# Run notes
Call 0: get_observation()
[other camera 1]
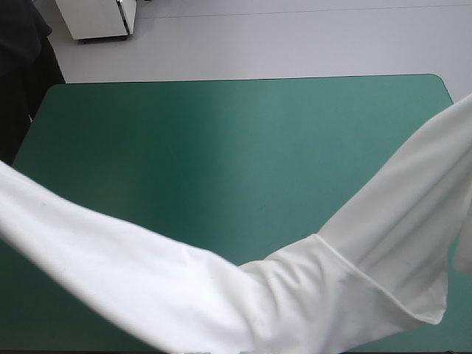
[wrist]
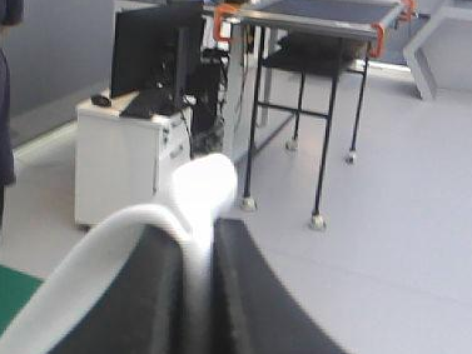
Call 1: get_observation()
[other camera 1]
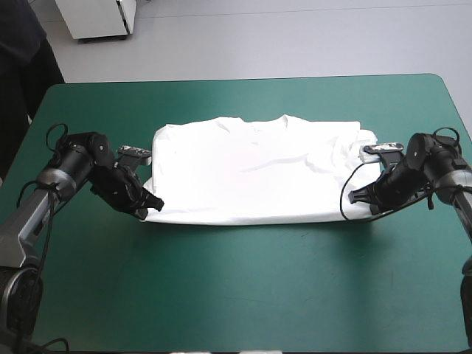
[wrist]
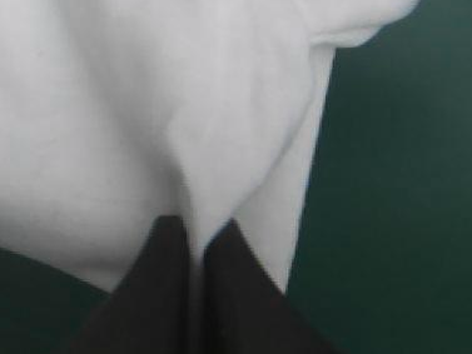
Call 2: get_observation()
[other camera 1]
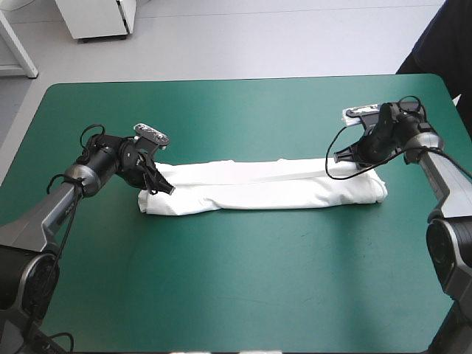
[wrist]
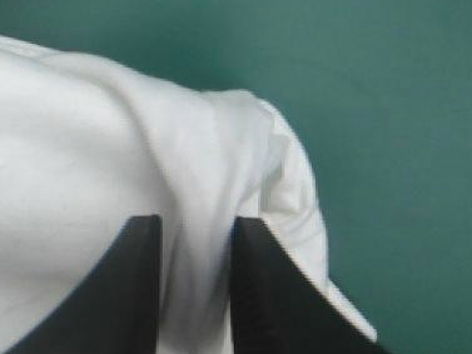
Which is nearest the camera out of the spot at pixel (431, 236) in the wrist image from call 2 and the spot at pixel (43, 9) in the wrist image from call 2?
the spot at pixel (43, 9) in the wrist image from call 2

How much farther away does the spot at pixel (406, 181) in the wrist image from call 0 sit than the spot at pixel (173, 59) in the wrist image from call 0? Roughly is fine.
3 feet

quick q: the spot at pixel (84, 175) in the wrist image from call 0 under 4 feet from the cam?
no

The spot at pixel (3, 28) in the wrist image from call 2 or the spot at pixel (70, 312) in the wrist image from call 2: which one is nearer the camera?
the spot at pixel (70, 312) in the wrist image from call 2

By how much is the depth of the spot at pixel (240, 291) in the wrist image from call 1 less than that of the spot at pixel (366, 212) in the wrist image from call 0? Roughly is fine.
10 feet

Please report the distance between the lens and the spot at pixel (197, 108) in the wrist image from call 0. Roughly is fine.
10 feet

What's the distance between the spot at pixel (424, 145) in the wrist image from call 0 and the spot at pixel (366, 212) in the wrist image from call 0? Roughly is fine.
4 feet

